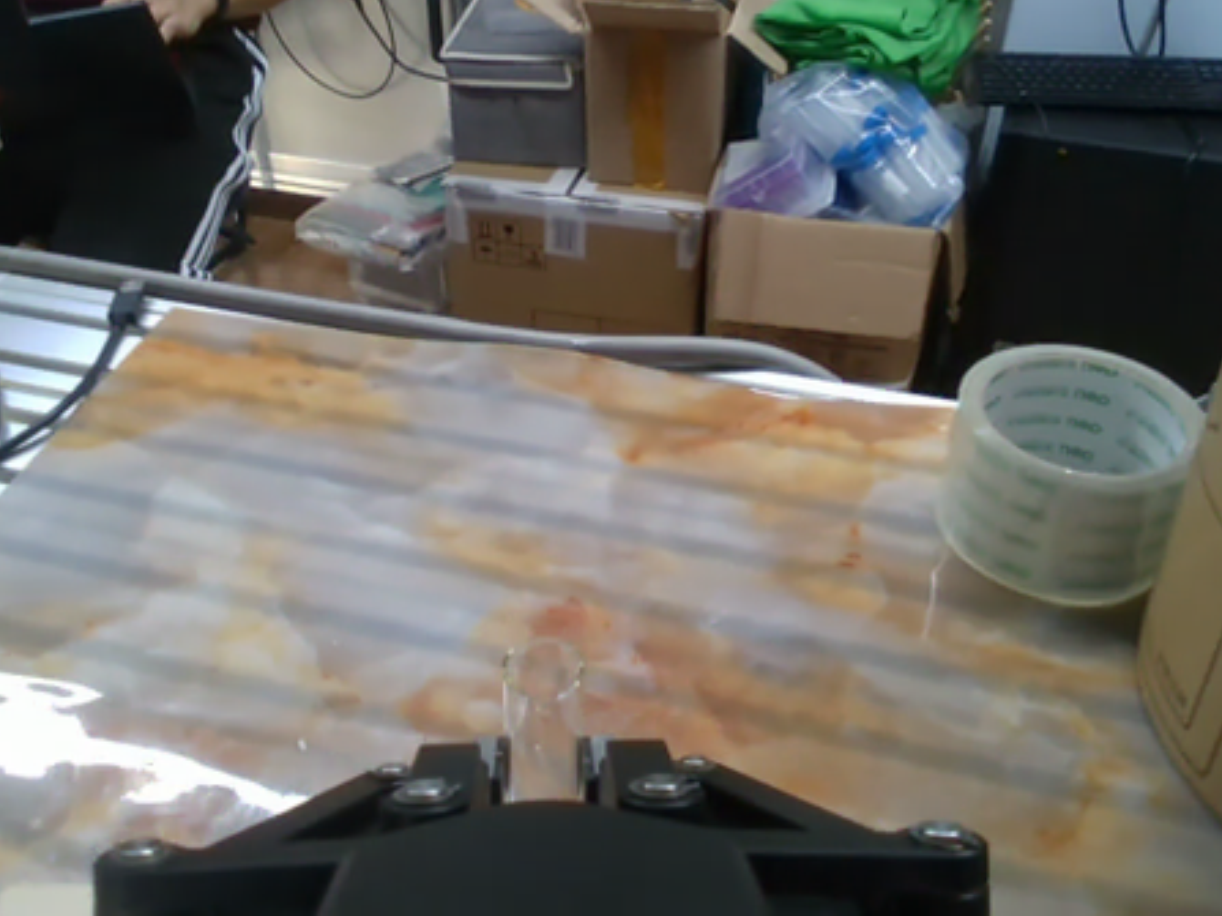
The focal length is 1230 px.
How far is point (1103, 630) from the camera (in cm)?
48.1
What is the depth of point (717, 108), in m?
1.658
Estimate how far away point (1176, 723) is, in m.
0.424
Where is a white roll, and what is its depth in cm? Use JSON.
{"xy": [1078, 425], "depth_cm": 53.4}
